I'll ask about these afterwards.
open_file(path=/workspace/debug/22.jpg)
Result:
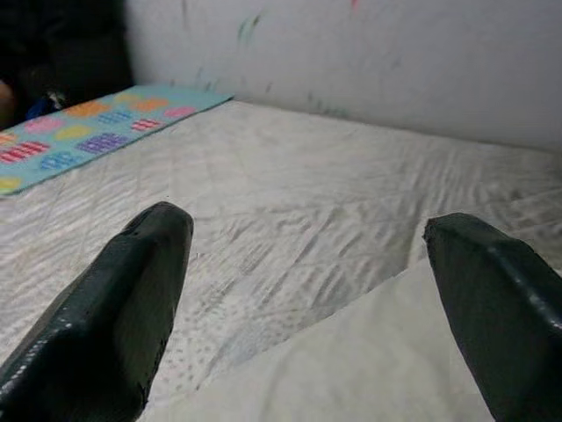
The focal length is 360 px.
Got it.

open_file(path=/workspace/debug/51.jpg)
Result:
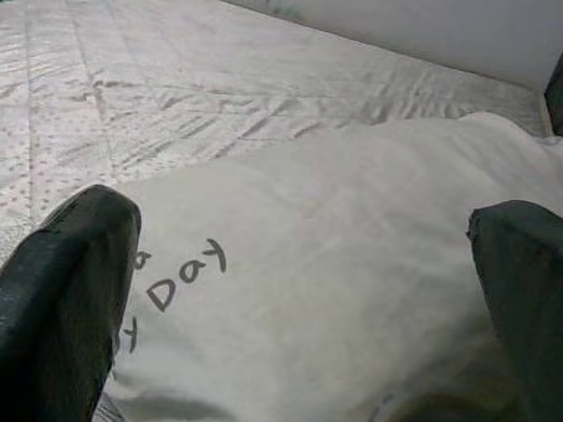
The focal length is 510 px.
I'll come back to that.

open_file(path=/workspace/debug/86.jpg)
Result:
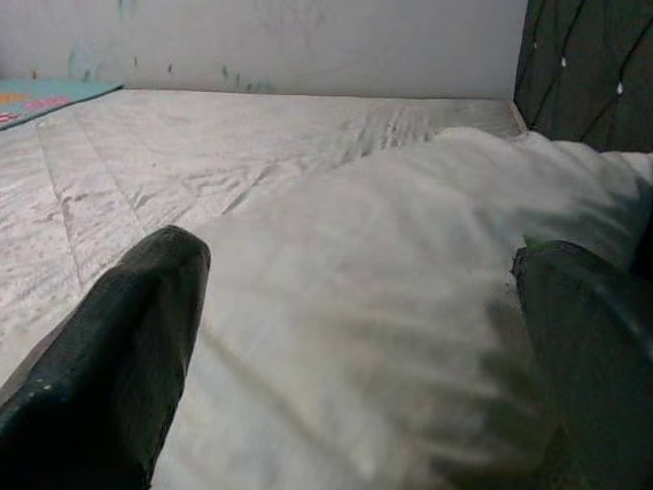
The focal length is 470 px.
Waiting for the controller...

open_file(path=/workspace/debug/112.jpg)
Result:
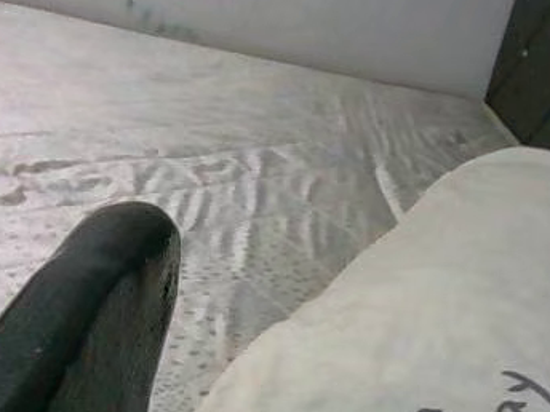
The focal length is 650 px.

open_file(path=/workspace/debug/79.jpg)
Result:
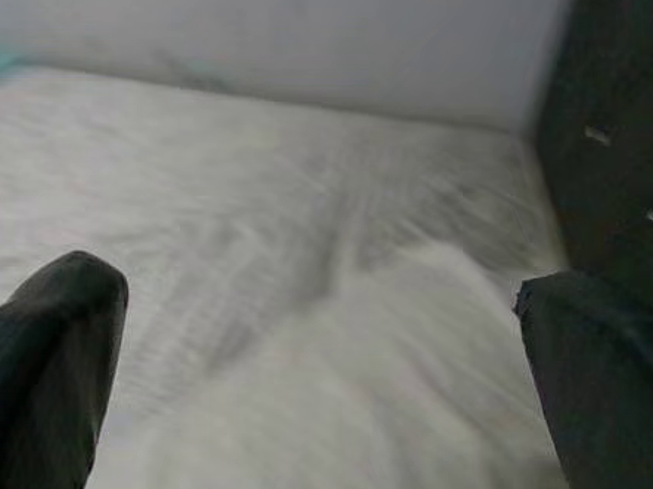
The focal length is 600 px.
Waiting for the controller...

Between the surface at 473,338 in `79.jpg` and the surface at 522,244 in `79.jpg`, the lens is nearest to the surface at 473,338 in `79.jpg`.
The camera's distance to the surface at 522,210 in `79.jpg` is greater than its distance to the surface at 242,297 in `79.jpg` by two hundred fifty-four millimetres.
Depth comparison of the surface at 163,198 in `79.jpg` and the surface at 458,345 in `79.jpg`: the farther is the surface at 163,198 in `79.jpg`.
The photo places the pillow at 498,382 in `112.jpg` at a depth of three hundred fifty-three millimetres.
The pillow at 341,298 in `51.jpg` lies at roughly two hundred ninety-two millimetres from the camera.
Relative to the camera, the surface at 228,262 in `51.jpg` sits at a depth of three hundred fifteen millimetres.
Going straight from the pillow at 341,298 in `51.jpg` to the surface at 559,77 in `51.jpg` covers one thousand seventy-four millimetres.
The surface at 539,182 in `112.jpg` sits five hundred ninety-seven millimetres from the camera.
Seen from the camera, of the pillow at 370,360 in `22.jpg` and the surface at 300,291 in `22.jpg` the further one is the surface at 300,291 in `22.jpg`.
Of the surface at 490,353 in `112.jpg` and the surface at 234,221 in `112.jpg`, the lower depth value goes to the surface at 490,353 in `112.jpg`.
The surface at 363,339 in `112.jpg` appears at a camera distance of three hundred ninety-seven millimetres.
